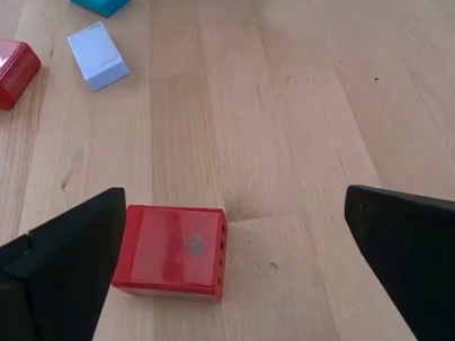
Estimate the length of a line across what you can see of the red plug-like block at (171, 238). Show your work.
True size ≈ 4.6 cm
Edges: (166, 295), (174, 207)
Size in the image = √((174 - 166)² + (295 - 207)²) = 88 px
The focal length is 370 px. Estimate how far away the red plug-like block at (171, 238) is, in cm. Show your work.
Depth = focal length · true size / size in the image = 370 · 4.6 / 88 = 19.3 cm
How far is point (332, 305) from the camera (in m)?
0.188
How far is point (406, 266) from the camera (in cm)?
8.1
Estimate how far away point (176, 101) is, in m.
0.281
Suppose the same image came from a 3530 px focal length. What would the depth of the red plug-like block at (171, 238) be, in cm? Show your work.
Depth = focal length · true size / size in the image = 3530 · 4.6 / 88 = 184.5 cm
